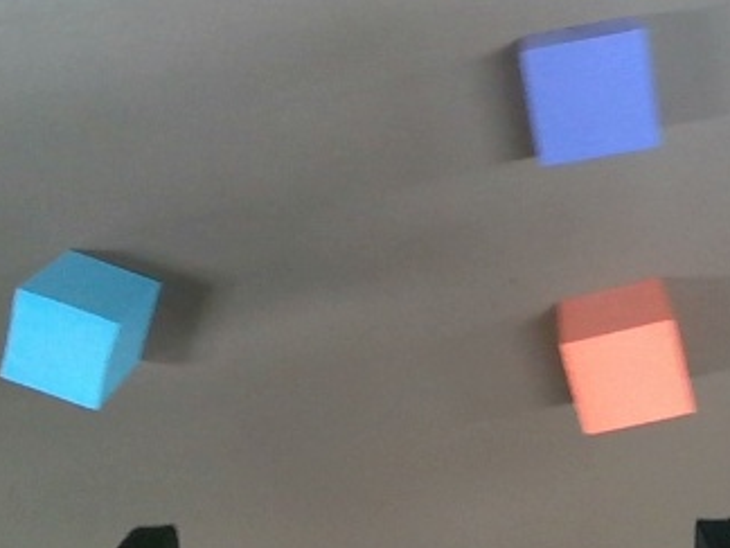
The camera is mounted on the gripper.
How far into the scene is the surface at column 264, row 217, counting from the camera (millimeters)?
538

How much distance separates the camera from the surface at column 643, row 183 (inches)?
19.1

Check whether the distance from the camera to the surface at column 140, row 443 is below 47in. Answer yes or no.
yes

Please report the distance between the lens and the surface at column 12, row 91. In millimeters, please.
535

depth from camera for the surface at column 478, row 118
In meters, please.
0.488

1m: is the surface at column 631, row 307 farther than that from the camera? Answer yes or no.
no

